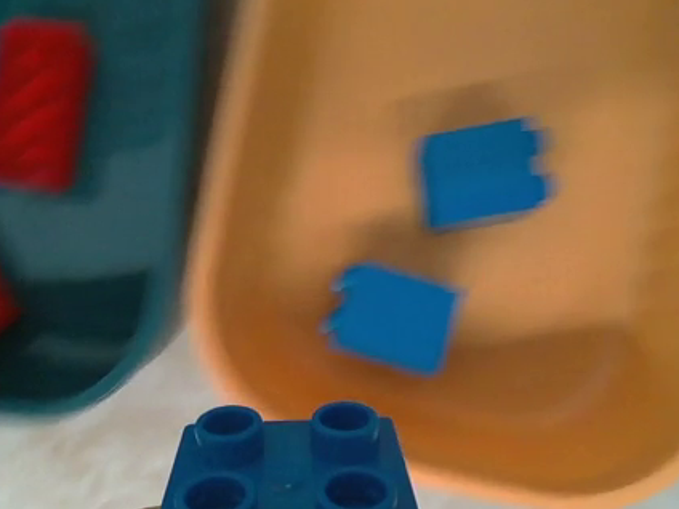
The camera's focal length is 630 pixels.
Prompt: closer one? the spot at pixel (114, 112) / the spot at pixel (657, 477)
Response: The spot at pixel (657, 477) is closer.

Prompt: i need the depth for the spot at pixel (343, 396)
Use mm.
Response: 246 mm or so.

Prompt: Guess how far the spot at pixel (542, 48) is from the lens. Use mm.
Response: Roughly 260 mm.

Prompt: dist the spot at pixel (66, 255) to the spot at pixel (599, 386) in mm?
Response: About 224 mm apart.

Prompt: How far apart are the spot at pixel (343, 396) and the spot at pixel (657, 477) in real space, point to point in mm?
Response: Roughly 111 mm.

